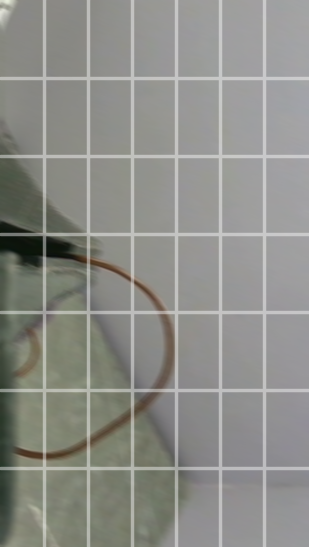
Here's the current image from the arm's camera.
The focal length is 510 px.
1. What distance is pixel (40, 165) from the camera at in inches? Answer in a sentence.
I'd say 33.1 inches.
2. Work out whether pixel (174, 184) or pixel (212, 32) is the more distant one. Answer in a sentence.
Pixel (174, 184) is further.
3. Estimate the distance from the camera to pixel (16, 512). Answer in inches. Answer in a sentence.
I'd say 26.3 inches.
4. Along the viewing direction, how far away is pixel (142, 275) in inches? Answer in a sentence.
Its depth is about 32.6 inches.
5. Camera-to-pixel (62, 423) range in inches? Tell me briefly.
Depth: 30.3 inches.
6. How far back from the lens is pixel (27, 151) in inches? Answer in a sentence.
The depth is 33.1 inches.
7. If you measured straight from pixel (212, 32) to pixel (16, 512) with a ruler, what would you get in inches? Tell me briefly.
Around 26.3 inches, point to point.
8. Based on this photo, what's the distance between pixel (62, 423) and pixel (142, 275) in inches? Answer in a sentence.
My estimate is 10.3 inches.
